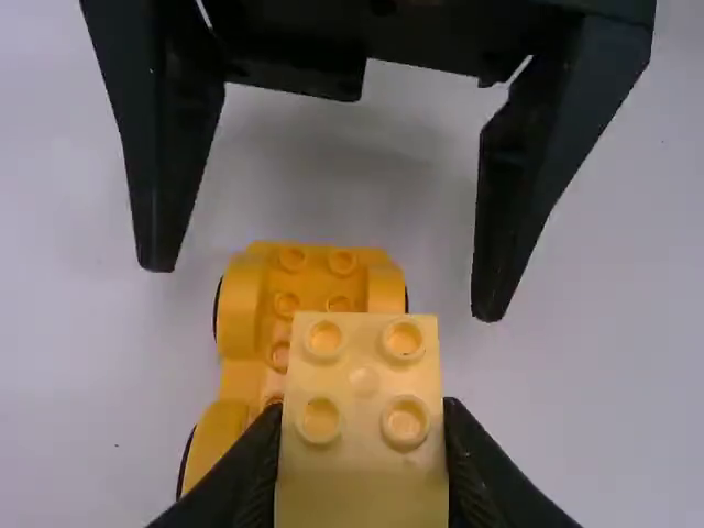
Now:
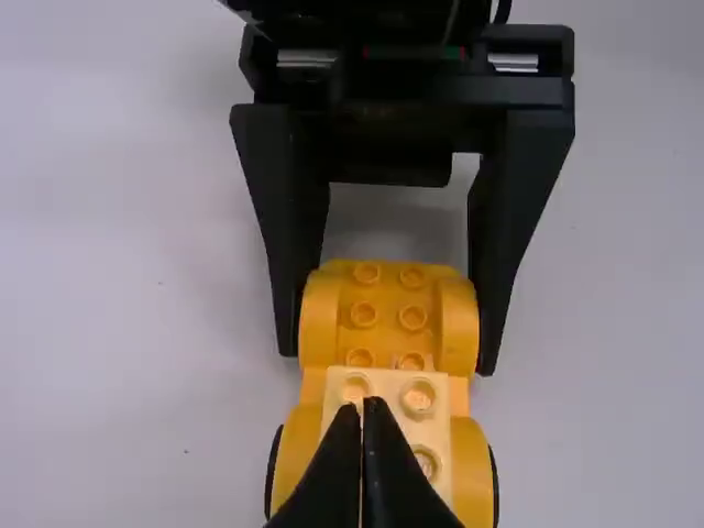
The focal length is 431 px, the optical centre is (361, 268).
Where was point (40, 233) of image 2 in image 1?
out of view
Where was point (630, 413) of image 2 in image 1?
[587, 419]
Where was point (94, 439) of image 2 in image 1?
[32, 426]
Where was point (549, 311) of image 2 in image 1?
[516, 310]
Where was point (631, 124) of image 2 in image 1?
[628, 108]
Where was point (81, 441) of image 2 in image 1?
[19, 428]
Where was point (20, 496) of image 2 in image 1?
out of view
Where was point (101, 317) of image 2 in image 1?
[46, 296]
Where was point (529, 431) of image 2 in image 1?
hidden
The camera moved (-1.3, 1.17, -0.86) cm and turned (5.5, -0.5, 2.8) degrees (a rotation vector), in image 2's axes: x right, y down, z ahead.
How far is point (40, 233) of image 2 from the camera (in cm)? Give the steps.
In image 1: out of view, so can't triangulate
Estimated depth ≈ 17.7 cm
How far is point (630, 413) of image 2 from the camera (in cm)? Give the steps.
In image 1: (587, 419)
Lens distortion: small
Without the rotation = (587, 419) rotated by (-5.5, 0.5, -2.8) degrees = (609, 456)
Parallax in y = 456 - 413 = 43 px
Pixels from centre = 456 - 268 = 188 px
Depth = (focal length × move down - pixels from centre × move ahead) / parallax = (431 × 1.17 - 188 × (-0.86)) / 43 = (504.27 - (-161.68)) / 43 = 665.95 / 43 = 15.5 cm
